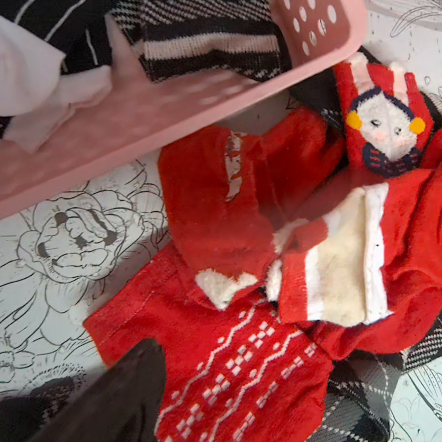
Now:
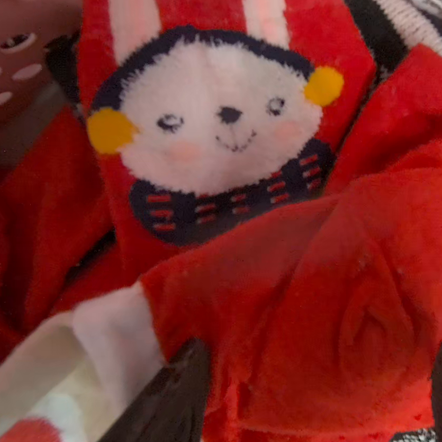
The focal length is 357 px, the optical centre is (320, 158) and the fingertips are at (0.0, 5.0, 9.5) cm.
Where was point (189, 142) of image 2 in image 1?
[381, 133]
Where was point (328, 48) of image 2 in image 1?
[420, 111]
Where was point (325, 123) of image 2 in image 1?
[418, 141]
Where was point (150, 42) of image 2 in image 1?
[369, 90]
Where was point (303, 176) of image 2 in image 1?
[411, 162]
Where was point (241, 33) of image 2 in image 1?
[392, 96]
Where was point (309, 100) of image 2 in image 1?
[411, 130]
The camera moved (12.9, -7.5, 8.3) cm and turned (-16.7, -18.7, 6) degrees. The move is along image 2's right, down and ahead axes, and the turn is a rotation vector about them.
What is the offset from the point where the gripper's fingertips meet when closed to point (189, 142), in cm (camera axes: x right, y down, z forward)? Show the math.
In image 1: (381, 133)
Lens distortion: small
Corrected for the turn = (381, 133) rotated by (16.7, 18.7, -6) degrees = (514, -3)
Disparity in x = 514 - 189 = 325 px
Pixels from centre = 514 - 320 = 194 px
Depth = (focal length * move right - pixels from centre * move ahead) / disparity = (357 * 12.9 - 194 * 8.3) / 325 = (4605.3 - 1610.2) / 325 = 2995.1 / 325 = 9.2 cm
Right of the camera = (x - centre x) * depth / focal length = (189 - 320) * 9.2 / 357 = -3.4 cm
Down from the camera = (y - centre y) * depth / focal length = (142 - 158) * 9.2 / 357 = -0.4 cm
From the fingertips = (right, down, depth) - fingertips = (-3.4, -0.4, 9.2) - (0.0, 5.0, 9.5) = (-3.4, -5.4, -0.3) cm
Between the fingers? no
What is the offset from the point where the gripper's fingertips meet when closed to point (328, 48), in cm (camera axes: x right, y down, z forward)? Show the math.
In image 1: (420, 111)
Lens distortion: small
Corrected for the turn = (420, 111) rotated by (16.7, 18.7, -6) degrees = (570, -43)
Disparity in x = 570 - 328 = 242 px
Pixels from centre = 570 - 320 = 250 px
Depth = (focal length * move right - pixels from centre * move ahead) / disparity = (357 * 12.9 - 250 * 8.3) / 242 = (4605.3 - 2075) / 242 = 2530.3 / 242 = 10.5 cm
Right of the camera: about 0.2 cm
Down from the camera: about -3.0 cm
From the fingertips = (right, down, depth) - fingertips = (0.2, -3.0, 10.5) - (0.0, 5.0, 9.5) = (0.2, -8.0, 1.0) cm
Between the fingers? no
